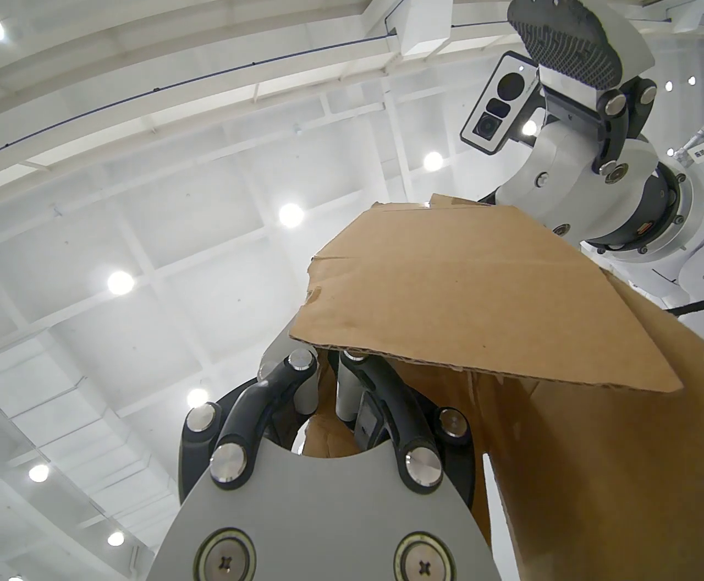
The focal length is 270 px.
Question: Can you tell if the carton located at (466, 297) is more than 0.034 metres away from the camera?
Answer: yes

Question: whats closer to the camera point (77, 276) or point (166, 124)
Answer: point (166, 124)

Question: Give me the range from the camera to point (79, 240).
Answer: 2.97 metres

Question: Distance from camera to point (216, 233) minus distance to point (440, 417): what is it?
Answer: 3.05 metres

Question: What is the distance between the camera and point (315, 216)?
Answer: 3.21 metres

Question: What's the camera depth reading for point (71, 485)?
Answer: 3.87 metres

Question: Work out how far the carton located at (466, 297) is from point (79, 240).
Answer: 4.18 metres

